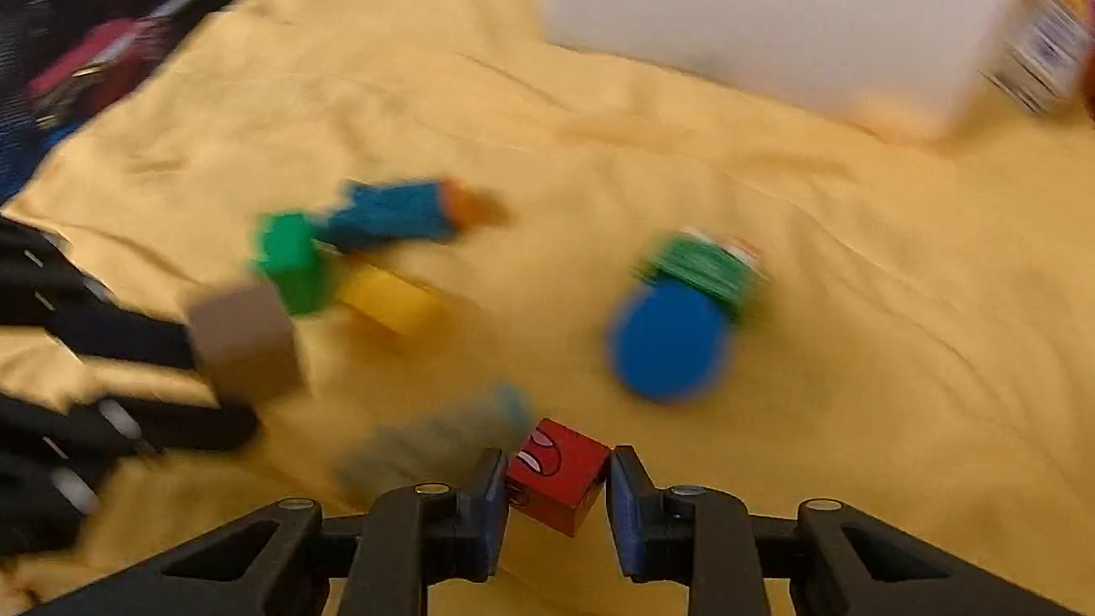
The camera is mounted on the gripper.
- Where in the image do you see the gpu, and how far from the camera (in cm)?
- Not visible
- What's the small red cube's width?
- 2.0cm
